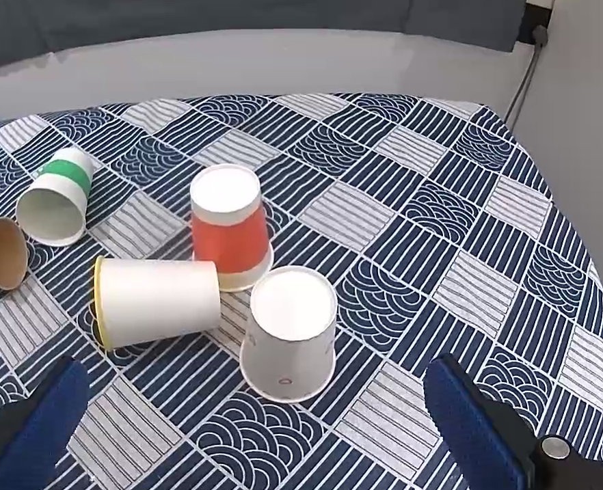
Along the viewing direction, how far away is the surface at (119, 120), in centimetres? 50.3 centimetres.
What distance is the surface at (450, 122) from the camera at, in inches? 20.9 inches.
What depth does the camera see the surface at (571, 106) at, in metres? 0.647 metres.
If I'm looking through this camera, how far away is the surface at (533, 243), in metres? 0.410 metres.
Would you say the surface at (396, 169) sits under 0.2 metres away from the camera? Nope.
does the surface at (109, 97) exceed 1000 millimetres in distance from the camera Nope.
